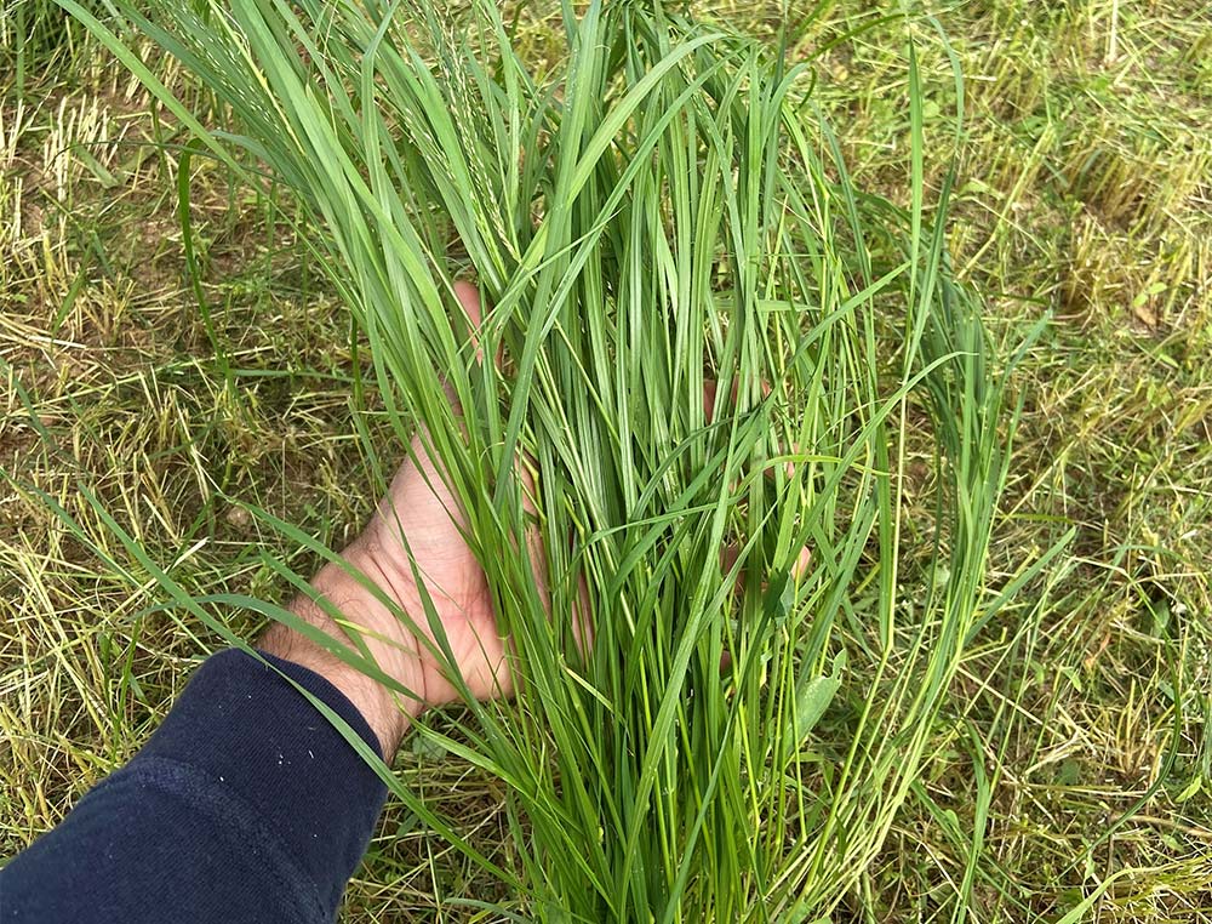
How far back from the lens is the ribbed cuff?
49.8 centimeters
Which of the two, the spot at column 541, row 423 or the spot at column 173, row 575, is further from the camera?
the spot at column 173, row 575
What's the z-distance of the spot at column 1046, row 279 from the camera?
68.1 centimeters
